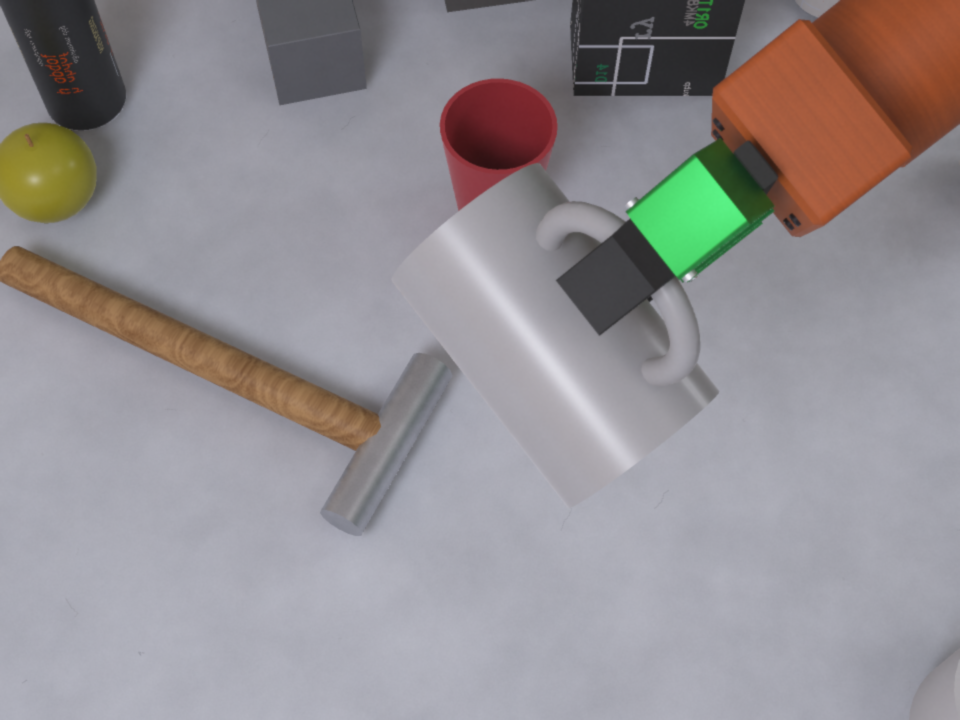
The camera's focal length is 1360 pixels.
the mug at pixel (544, 340) depth estimate ... 45.2 centimeters
the hammer at pixel (256, 381) observed depth ... 78.5 centimeters
closer: the spot at pixel (813, 625) or the spot at pixel (678, 55) ... The spot at pixel (813, 625)
the cup at pixel (494, 134) distance from lens ... 84.4 centimeters
the spot at pixel (560, 634) camera depth ... 74.3 centimeters
the spot at pixel (3, 586) distance from lens ... 75.3 centimeters
the cup at pixel (494, 134) to the mug at pixel (544, 340) straight line ... 41.4 centimeters
the spot at pixel (109, 17) z-depth ... 93.9 centimeters
